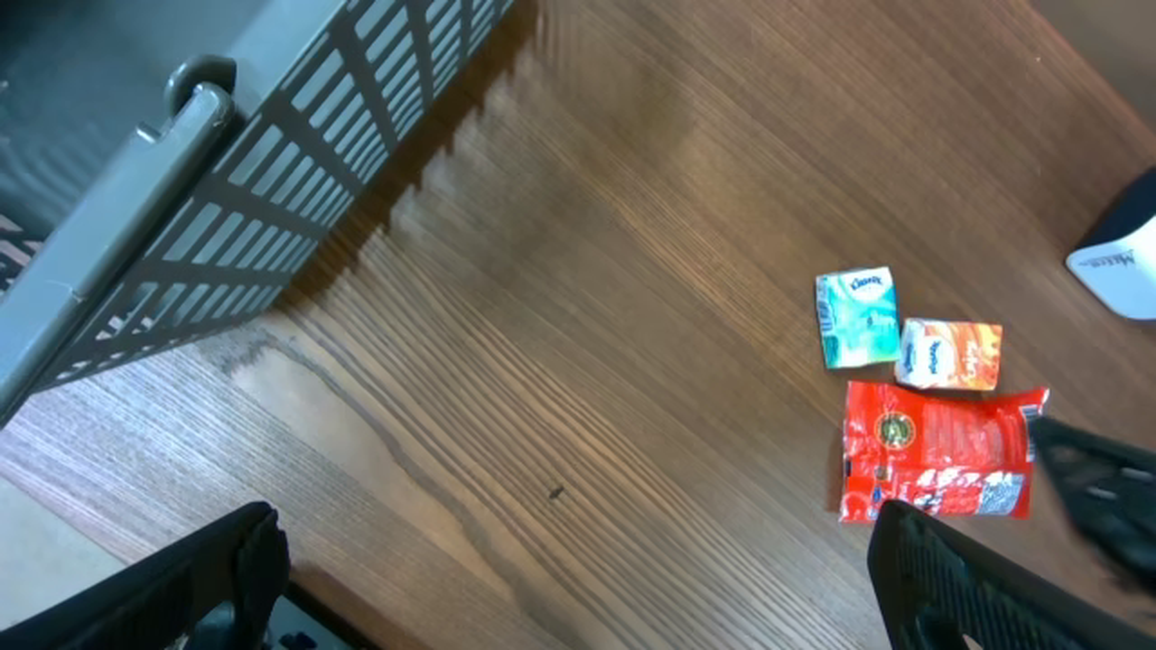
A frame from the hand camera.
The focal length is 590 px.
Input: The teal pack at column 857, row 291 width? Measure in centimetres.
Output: 5.5 centimetres
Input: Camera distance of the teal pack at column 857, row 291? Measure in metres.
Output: 0.438 metres
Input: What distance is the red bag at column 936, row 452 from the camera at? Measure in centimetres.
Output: 44.7 centimetres
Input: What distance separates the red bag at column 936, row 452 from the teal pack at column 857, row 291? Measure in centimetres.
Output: 14.0 centimetres
